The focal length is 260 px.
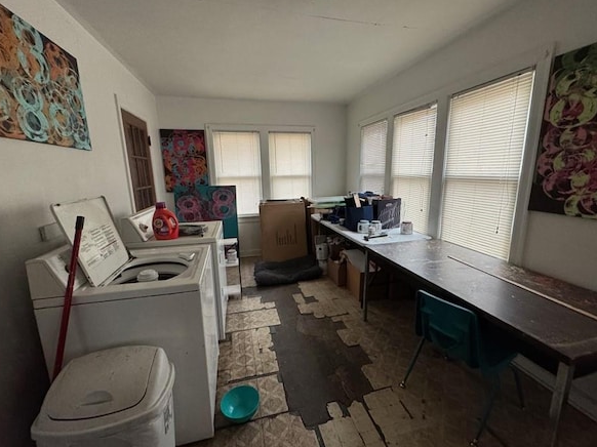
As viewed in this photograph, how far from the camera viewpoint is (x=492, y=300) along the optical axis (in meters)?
1.38

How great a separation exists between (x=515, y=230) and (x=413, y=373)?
1255 mm

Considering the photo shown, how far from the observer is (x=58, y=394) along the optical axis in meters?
0.96

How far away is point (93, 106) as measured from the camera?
204 centimetres

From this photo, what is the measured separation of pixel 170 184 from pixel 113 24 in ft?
7.53

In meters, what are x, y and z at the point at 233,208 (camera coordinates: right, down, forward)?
(-0.88, -0.20, 3.56)

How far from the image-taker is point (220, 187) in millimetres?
3526

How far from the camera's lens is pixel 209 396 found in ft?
4.47

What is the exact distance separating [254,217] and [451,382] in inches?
135

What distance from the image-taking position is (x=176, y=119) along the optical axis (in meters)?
3.89

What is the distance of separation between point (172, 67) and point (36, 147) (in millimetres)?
1822

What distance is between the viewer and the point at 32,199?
1368 millimetres

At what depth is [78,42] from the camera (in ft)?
6.17

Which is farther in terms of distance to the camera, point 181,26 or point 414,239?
point 414,239

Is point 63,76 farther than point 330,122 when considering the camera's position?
No

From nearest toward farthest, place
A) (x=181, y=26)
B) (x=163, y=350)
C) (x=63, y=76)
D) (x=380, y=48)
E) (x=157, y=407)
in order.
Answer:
(x=157, y=407)
(x=163, y=350)
(x=63, y=76)
(x=181, y=26)
(x=380, y=48)

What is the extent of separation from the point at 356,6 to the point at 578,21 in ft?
4.14

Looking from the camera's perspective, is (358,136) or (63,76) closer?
(63,76)

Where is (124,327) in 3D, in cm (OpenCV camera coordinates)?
(-79, 47, 120)

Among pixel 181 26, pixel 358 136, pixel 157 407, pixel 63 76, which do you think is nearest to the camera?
pixel 157 407

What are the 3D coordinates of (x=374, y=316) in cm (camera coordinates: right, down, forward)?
(76, 92, 257)

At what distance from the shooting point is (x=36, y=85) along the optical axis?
56.1 inches

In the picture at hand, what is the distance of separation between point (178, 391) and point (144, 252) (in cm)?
93
